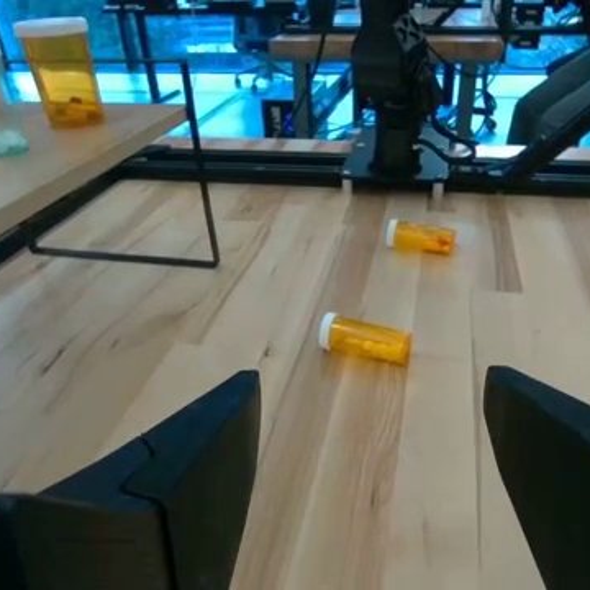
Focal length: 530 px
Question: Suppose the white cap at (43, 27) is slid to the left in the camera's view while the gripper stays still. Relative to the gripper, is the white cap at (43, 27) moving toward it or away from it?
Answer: away from it

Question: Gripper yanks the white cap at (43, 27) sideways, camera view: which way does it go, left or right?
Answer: right

